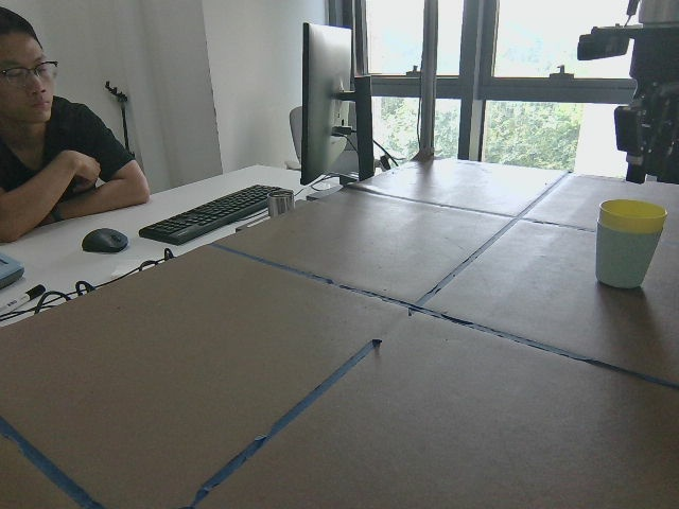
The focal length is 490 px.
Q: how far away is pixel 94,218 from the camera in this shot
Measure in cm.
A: 127 cm.
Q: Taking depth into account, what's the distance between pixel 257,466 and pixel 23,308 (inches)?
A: 25 in.
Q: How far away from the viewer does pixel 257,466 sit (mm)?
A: 395 mm.
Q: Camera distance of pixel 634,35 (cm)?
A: 50 cm.
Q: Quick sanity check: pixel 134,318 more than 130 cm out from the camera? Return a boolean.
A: False
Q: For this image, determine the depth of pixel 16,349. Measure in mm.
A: 560 mm.
